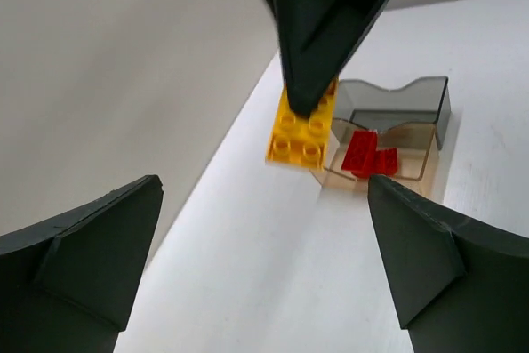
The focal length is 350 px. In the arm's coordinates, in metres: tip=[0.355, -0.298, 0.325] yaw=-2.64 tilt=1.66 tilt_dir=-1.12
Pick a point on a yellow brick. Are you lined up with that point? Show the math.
Yellow brick: at (300, 140)
Spot straight below the gripper: (414, 352)
Gap right in the image ≈ 0.009 m (as if seen from straight overhead; perspective puts the point's pixel left of the landing spot)
Gap up in the image ≈ 0.044 m
Image right, in the arm's axes = (cos(yaw), sin(yaw)) = (cos(-2.64), sin(-2.64)) = (-0.877, -0.481)
Image up, in the arm's axes = (-sin(yaw), cos(yaw)) = (0.481, -0.877)
Move = gap right · image right + gap up · image up = 0.009 · (-0.877, -0.481) + 0.044 · (0.481, -0.877) = (0.013, -0.043) m
Goal = tip + move = (0.355, -0.298) + (0.013, -0.043) = (0.368, -0.341) m
Distance to move = √(0.013² + (-0.043)²) = 0.045 m
Lined up (within 0.02 m)? 0.045 ≥ 0.02, so no
